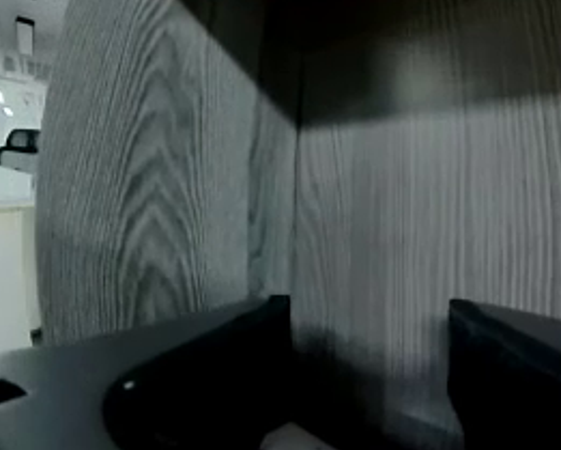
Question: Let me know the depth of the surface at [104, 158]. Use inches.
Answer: around 5 in

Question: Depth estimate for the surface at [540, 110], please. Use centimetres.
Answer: around 9 cm

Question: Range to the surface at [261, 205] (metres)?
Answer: around 0.18 m

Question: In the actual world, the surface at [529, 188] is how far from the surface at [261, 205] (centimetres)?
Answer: around 13 cm

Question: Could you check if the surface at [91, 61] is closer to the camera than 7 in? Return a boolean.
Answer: true

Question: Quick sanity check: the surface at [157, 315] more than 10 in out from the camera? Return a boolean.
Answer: false

